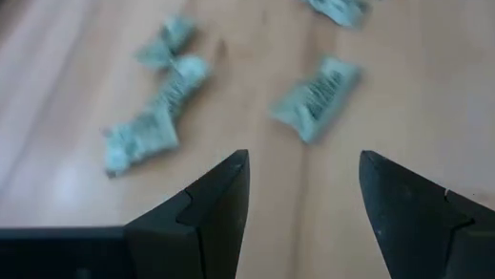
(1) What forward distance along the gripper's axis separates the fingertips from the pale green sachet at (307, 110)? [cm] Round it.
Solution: approximately 7 cm
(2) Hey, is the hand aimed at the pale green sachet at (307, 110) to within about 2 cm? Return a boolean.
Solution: true
